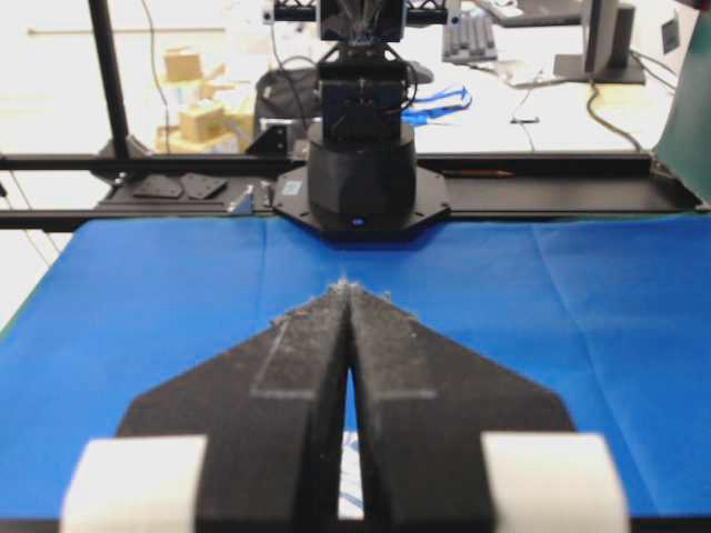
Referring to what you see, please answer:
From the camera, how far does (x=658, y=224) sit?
0.778m

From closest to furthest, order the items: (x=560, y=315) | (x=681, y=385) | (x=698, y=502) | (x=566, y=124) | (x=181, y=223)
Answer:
1. (x=698, y=502)
2. (x=681, y=385)
3. (x=560, y=315)
4. (x=181, y=223)
5. (x=566, y=124)

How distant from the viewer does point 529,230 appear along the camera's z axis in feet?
2.531

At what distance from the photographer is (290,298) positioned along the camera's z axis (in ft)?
2.195

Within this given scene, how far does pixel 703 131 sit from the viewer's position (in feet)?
2.709

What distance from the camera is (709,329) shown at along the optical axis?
0.620 meters

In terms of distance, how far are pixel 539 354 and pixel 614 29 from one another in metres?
1.201

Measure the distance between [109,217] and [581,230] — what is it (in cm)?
51.7

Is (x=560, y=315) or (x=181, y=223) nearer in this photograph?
(x=560, y=315)

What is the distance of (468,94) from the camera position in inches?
53.24

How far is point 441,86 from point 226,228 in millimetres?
765

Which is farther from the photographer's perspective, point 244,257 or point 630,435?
point 244,257

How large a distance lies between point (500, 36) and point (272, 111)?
1091mm

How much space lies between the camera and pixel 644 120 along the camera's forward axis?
123.0 cm

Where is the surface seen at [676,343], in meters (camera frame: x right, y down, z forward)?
(0.272, 0.055, 0.604)

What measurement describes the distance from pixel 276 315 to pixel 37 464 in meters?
0.231

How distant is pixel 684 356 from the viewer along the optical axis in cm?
59.0

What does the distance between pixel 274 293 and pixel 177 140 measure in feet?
7.136

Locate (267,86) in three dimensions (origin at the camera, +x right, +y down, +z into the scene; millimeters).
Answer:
(-305, -697, 2624)

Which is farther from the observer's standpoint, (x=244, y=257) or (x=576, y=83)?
(x=576, y=83)

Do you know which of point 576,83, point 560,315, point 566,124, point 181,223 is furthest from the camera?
point 576,83

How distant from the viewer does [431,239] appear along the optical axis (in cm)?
75.7

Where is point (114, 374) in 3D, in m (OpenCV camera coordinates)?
(-0.189, 0.078, 0.578)
